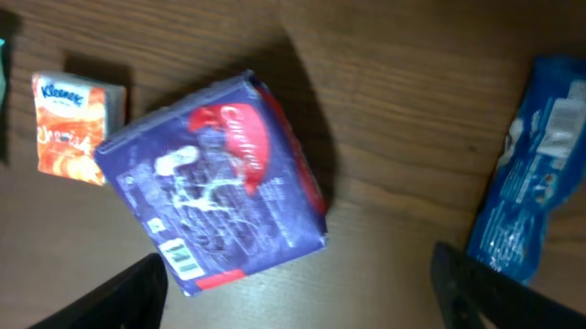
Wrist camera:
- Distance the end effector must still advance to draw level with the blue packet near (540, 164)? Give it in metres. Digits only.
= 0.11
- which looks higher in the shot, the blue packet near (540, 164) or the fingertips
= the blue packet near (540, 164)
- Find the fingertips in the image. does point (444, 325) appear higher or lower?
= lower
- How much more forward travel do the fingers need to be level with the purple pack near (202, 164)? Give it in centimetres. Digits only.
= 9
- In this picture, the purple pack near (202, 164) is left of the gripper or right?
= left
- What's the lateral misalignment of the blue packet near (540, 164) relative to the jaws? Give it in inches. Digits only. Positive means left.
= -7
